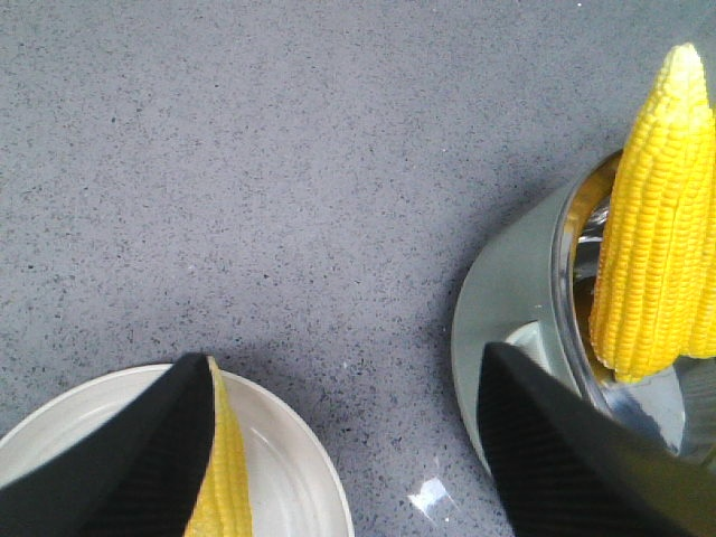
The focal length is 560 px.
Would the gripper have to move left or right to meet the cream plate @ (297,491)?
a. right
b. left

b.

How far to go forward till I'm level with the cream plate @ (297,491)?
a. 8.2 inches
b. 5.4 inches

b.

